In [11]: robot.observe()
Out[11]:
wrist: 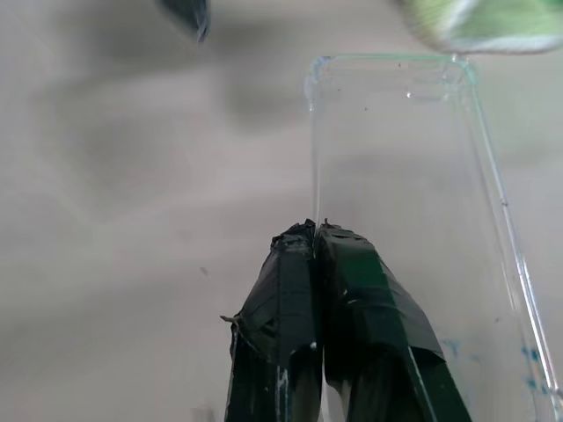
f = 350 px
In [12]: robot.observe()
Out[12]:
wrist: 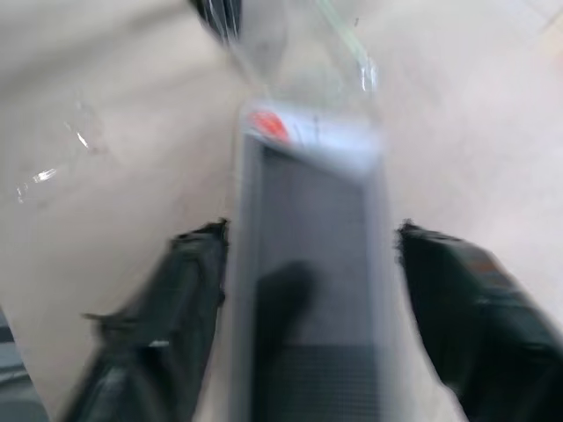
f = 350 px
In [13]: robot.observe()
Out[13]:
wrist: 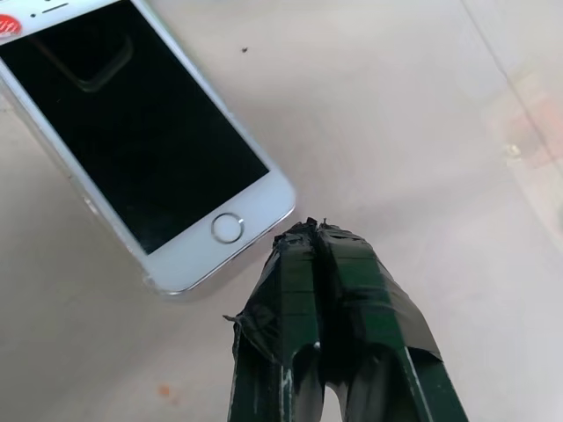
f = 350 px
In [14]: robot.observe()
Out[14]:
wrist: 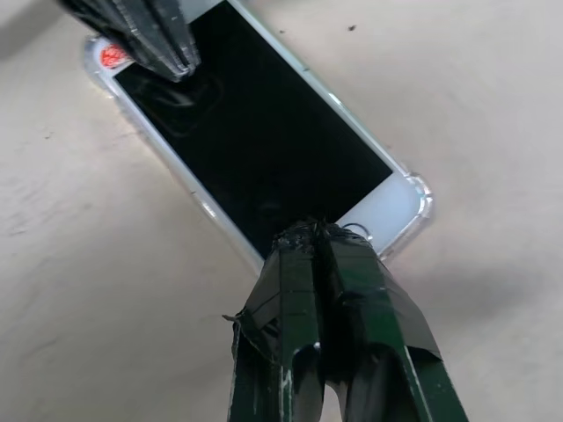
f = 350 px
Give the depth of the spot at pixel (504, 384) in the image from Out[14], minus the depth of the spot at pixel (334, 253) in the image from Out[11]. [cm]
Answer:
2.5
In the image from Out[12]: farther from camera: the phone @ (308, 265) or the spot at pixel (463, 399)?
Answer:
phone @ (308, 265)
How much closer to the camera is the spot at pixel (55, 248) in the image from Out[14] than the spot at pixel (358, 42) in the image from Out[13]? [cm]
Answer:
4.6
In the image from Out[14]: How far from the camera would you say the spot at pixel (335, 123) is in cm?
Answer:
11.8
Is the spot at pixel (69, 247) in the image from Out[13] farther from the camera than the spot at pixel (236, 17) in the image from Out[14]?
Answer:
no
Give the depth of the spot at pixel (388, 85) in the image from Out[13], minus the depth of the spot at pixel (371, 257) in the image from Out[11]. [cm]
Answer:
8.9
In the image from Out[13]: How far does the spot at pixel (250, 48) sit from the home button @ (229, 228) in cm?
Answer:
7.8
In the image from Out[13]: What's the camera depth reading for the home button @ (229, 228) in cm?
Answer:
11.7
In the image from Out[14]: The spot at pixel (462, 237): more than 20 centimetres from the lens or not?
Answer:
no
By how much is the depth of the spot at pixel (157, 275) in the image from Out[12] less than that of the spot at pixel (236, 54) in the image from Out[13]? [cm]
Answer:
7.2
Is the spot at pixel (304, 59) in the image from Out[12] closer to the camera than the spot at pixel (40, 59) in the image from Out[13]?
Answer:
no
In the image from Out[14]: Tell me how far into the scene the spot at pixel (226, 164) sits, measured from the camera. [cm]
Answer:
11.4
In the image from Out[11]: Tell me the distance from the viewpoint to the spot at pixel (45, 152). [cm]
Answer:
14.2
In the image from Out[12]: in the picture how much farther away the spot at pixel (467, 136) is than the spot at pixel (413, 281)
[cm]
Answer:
10.3
